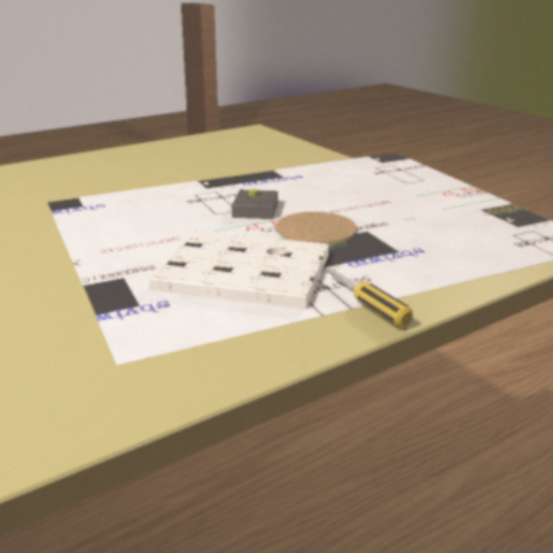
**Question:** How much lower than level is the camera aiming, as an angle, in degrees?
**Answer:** 27

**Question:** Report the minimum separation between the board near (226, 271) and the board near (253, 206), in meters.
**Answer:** 0.082

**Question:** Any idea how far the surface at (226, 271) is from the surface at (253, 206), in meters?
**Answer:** 0.178

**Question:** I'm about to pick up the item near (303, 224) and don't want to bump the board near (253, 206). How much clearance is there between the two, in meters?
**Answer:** 0.011

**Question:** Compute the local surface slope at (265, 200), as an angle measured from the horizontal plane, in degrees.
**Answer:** 2

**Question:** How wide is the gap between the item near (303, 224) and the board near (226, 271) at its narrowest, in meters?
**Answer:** 0.023

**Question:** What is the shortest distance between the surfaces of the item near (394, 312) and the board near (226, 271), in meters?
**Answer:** 0.007

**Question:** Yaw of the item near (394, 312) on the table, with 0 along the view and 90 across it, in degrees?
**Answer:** 32

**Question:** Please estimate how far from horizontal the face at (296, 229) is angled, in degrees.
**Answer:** 0

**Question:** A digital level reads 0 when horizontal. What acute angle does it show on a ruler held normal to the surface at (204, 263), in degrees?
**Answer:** 90

